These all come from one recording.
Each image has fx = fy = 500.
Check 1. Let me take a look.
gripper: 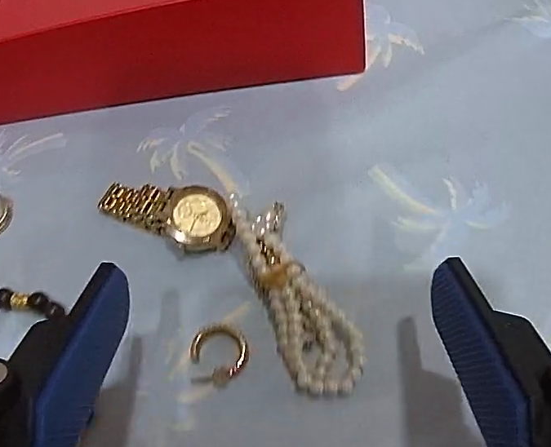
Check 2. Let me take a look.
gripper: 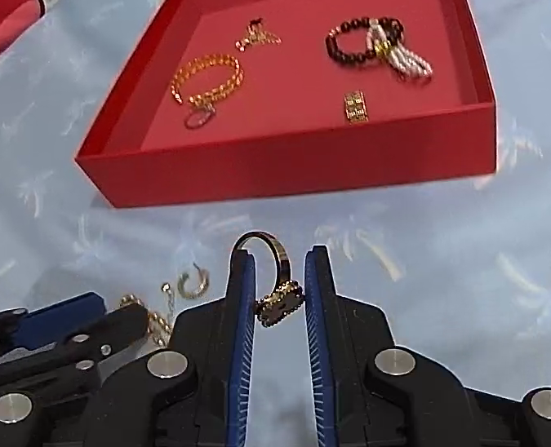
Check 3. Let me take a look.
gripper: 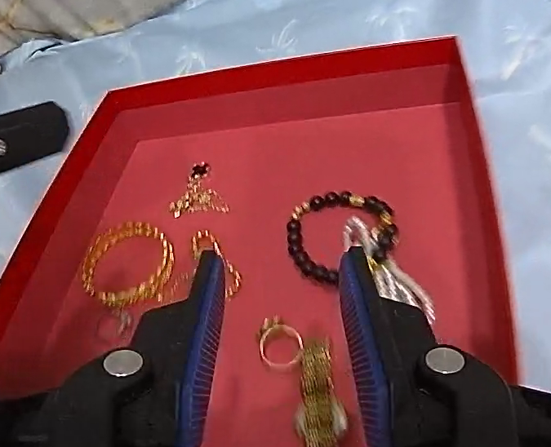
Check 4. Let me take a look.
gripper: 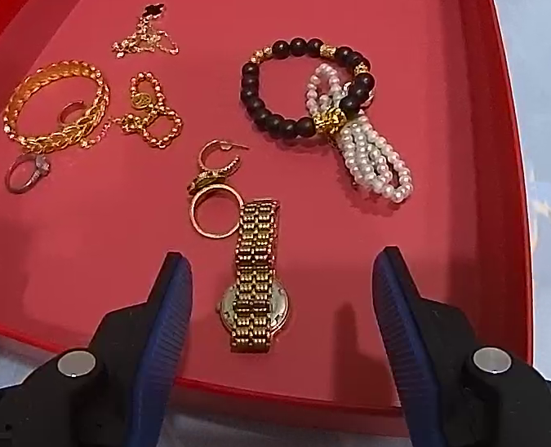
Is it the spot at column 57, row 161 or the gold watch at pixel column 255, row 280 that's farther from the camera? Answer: spot at column 57, row 161
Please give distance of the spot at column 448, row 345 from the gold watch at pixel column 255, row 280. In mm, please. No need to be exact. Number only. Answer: 86
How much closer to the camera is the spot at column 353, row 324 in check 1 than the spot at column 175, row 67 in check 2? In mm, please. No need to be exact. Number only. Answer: 255
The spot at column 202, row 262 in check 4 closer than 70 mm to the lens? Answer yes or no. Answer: No.
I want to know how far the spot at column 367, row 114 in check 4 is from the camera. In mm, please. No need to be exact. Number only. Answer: 199
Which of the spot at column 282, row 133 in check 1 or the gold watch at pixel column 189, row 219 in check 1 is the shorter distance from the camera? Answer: gold watch at pixel column 189, row 219 in check 1
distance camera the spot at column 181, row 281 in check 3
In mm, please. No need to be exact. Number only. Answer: 272
